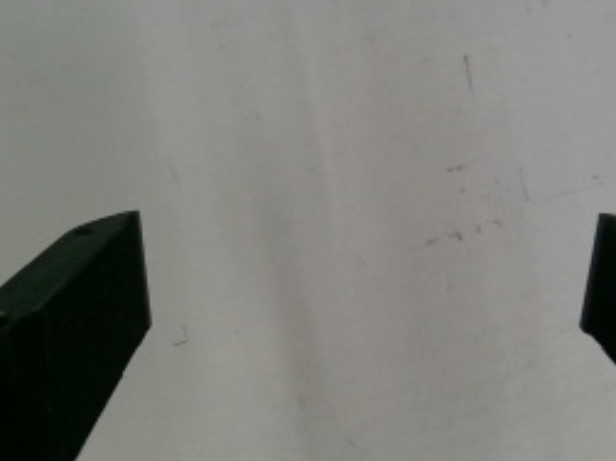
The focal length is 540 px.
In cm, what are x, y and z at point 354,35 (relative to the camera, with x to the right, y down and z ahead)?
(1.9, -7.8, 21.1)

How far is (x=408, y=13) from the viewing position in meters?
0.212

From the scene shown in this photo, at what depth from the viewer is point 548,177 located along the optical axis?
224mm

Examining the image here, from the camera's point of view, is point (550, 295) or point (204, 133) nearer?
point (204, 133)

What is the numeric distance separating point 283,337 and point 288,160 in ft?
0.232

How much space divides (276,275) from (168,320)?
1.79 inches

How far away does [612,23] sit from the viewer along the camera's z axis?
0.222 m

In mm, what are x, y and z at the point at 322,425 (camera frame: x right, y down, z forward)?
(6, 80, 221)

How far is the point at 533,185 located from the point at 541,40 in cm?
6.1

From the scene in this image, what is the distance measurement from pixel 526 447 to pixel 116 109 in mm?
220

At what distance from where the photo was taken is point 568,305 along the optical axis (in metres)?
0.229

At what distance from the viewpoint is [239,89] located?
0.207 meters

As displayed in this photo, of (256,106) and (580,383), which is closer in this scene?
(256,106)

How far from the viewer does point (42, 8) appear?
0.198 metres

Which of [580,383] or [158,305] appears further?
[580,383]

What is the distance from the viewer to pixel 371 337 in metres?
0.220

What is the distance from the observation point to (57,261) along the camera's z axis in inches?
3.15

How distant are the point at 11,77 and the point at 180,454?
160 mm

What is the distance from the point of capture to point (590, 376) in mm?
232

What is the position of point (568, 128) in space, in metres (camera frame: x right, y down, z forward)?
(0.111, -0.043, 0.223)

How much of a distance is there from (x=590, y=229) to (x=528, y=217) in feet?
0.094
